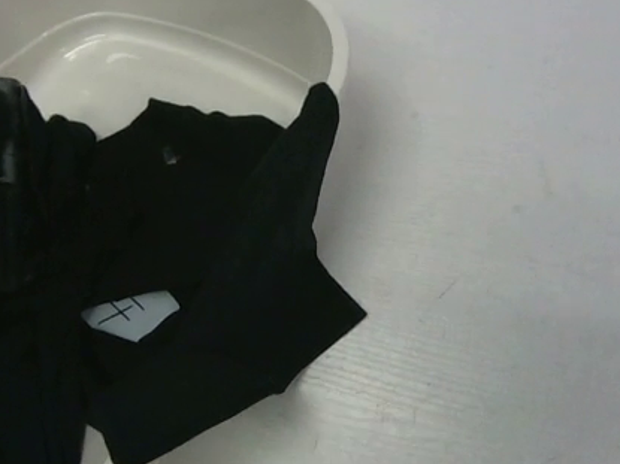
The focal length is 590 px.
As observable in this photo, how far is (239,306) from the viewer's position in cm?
27.0

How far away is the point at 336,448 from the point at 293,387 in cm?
3.8

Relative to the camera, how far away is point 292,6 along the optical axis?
0.338m

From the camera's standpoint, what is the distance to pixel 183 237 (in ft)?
1.076

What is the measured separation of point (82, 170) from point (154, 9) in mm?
124

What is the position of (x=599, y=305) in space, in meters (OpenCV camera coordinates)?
(0.142, 0.036, 0.290)

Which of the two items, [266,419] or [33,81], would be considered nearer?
[266,419]

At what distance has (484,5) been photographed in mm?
352

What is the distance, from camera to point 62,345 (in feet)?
1.022

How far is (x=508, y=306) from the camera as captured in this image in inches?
11.71

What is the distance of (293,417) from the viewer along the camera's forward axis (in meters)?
0.301

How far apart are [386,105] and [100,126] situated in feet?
0.596

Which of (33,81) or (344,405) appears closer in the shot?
(344,405)

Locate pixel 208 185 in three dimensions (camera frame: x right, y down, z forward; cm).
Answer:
(-5.7, -2.6, 33.2)

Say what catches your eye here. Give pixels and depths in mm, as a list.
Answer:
- shirt [223, 296]: 266 mm

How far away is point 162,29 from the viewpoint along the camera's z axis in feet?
1.271

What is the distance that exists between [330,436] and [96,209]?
0.599 feet
